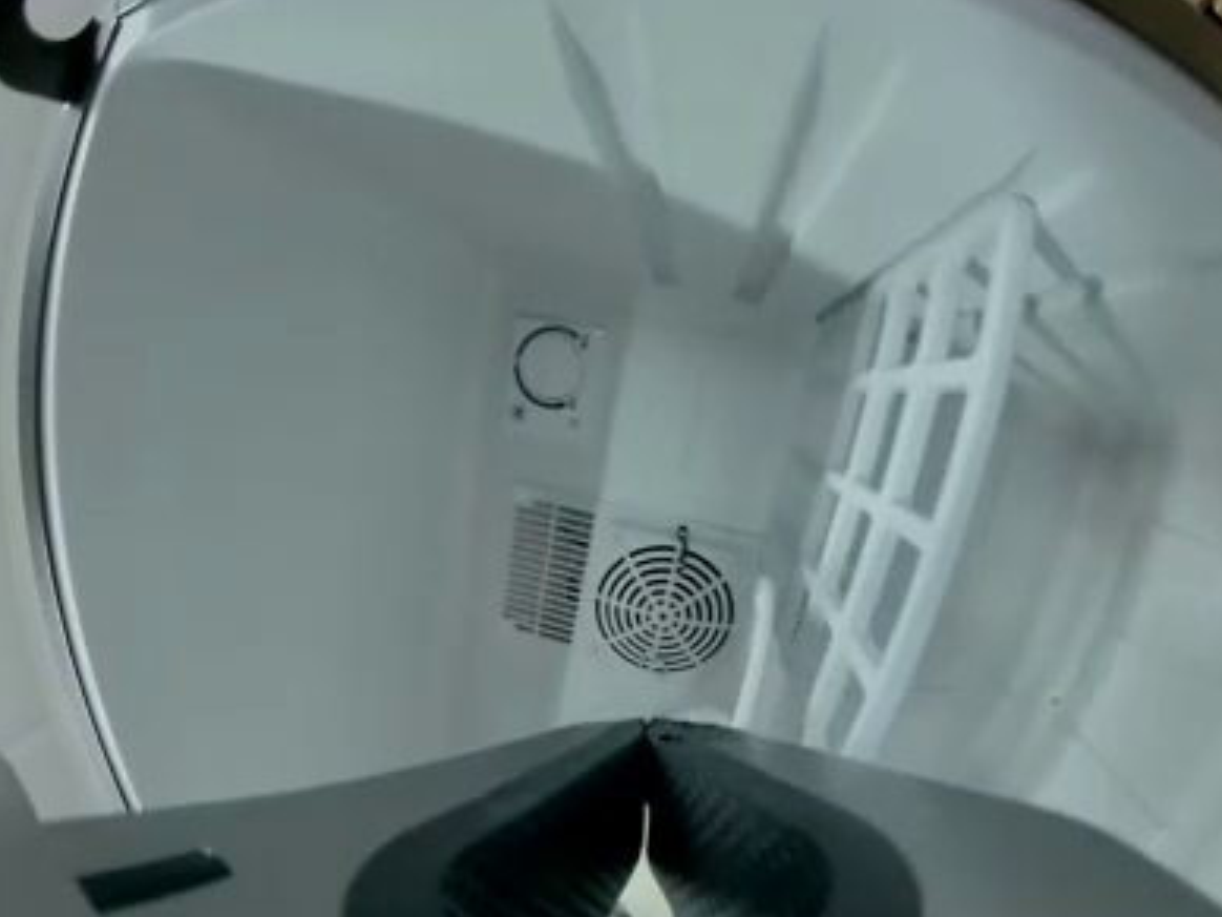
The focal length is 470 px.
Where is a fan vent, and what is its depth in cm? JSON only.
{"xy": [662, 606], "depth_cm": 26.4}
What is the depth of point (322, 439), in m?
0.149
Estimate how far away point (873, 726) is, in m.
0.102
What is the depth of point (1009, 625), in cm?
24.2
